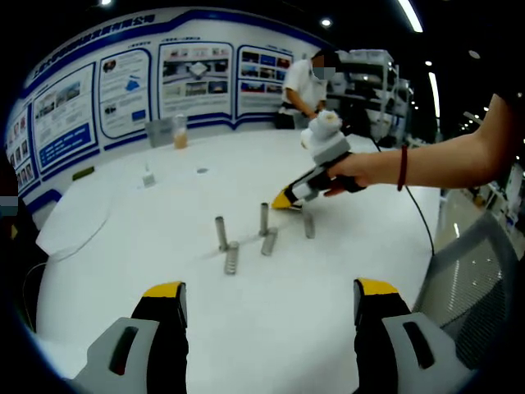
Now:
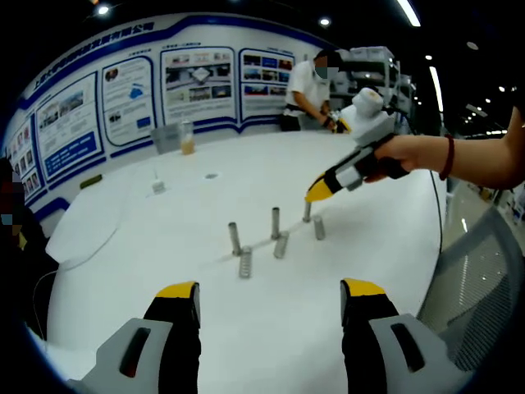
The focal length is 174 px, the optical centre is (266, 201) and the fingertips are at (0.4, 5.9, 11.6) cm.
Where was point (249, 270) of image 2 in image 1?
[235, 266]
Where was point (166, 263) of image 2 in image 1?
[153, 258]
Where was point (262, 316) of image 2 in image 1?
[249, 315]
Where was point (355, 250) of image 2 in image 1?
[345, 250]
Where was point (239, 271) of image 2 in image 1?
[225, 267]
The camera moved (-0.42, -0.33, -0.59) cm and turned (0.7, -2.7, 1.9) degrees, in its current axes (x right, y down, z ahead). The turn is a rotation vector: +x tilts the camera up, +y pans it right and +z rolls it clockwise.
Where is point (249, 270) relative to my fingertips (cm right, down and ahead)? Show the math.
Same point in image 1: (235, 266)
Lens distortion: small
With the camera's turn undone = (235, 266) rotated by (-0.7, 2.7, -1.9) degrees = (245, 269)
Shift in x = 245 - 249 = -4 px, too small to triangulate
Depth by eye ≈ 23.4 cm
Right of the camera ≈ -2.5 cm
Down from the camera ≈ 9.9 cm
Offset = (right, down, depth) - fingertips = (-2.5, 9.9, 23.4) - (0.4, 5.9, 11.6) = (-2.9, 4.0, 11.8) cm
Between the fingers? no
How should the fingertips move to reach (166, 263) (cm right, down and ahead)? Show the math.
Same point in image 1: (153, 258)
Lens distortion: too large to triangulate
Depth by eye ≈ 23.6 cm
Right of the camera ≈ -16.2 cm
Down from the camera ≈ 10.2 cm
Offset = (right, down, depth) - fingertips = (-16.2, 10.2, 23.6) - (0.4, 5.9, 11.6) = (-16.6, 4.3, 12.0) cm
Between the fingers? no
